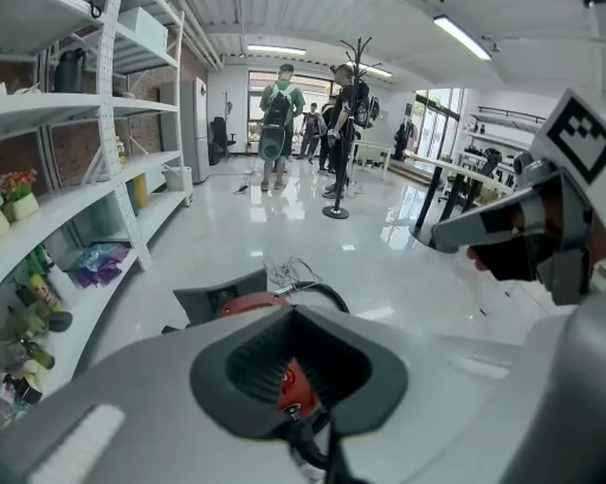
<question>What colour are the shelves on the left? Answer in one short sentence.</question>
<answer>The shelves on the left are white.</answer>
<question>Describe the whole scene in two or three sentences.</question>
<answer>This is a bright indoor room with a shiny pale floor, seen past grey and black robot parts in the foreground. White shelves holding bottles, flowers and other items run along the left, and tables stand on the right. Several people are standing toward the back of the room near a dark coat stand.</answer>
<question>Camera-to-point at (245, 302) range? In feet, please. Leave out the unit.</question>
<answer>1.3</answer>
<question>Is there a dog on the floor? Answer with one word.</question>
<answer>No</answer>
